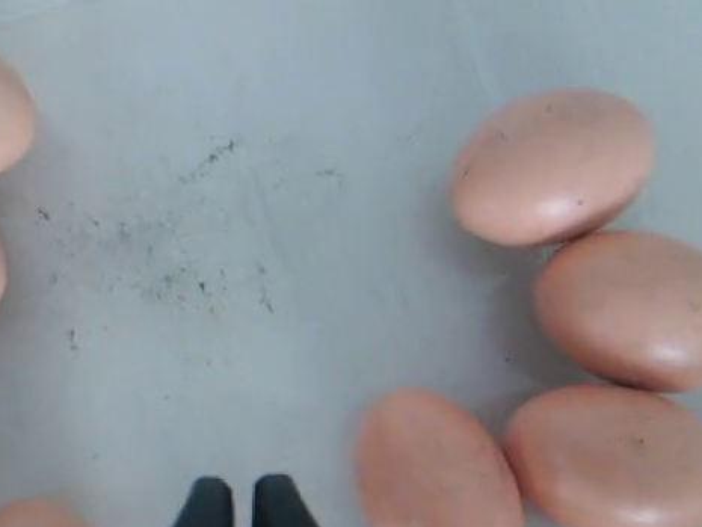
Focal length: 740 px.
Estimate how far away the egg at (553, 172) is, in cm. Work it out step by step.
True size ~ 4.1 cm
Edges: (542, 93), (563, 241)
Apparent size = sqrt((563 - 542)**2 + (241 - 93)**2) = 149 px
Distance = focal length * true size / apparent size = 740 * 4.1 / 149 = 20.4 cm
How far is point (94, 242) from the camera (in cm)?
24.5
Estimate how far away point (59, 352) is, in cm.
24.1
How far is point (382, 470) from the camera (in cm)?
20.1
